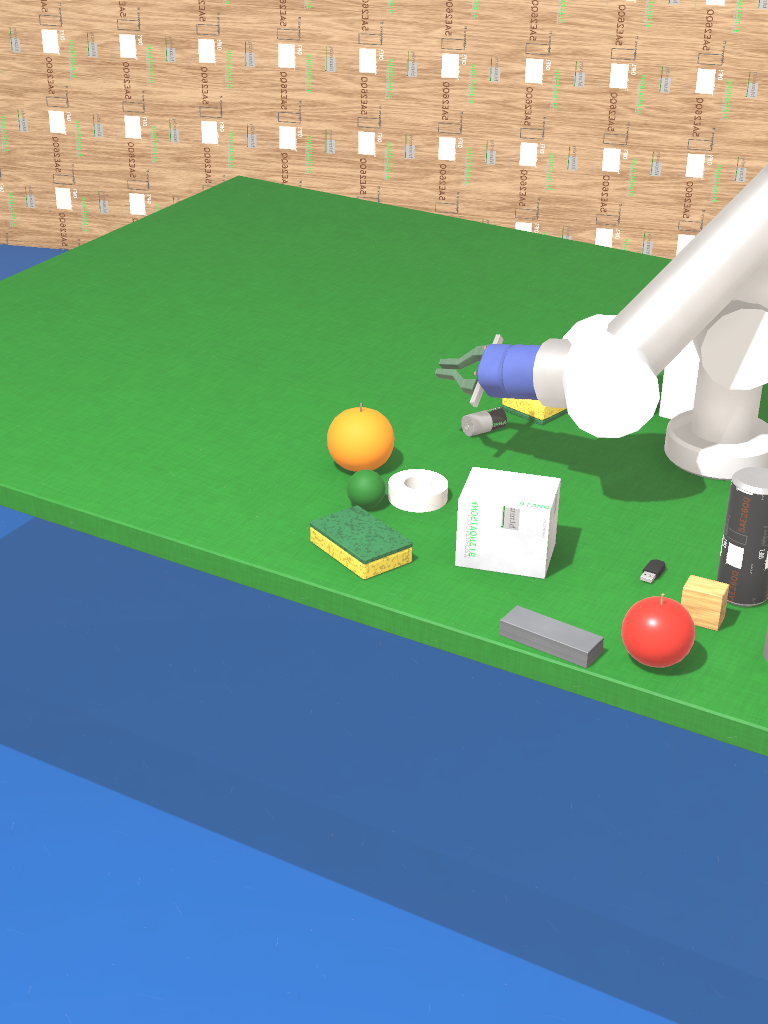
Is it more than 1 metre from the camera to the surface at (x=700, y=590)?
(A) Yes
(B) No
(A) Yes
Is it more than 3 metres from the camera to the box seen at (x=507, y=522)?
(A) No
(B) Yes
(A) No
Is it more than 1.1 metres from the camera to the can seen at (x=746, y=538)?
(A) Yes
(B) No
(A) Yes
Is it more than 0.67 metres from the camera to the block seen at (x=705, y=601)?
(A) Yes
(B) No
(A) Yes
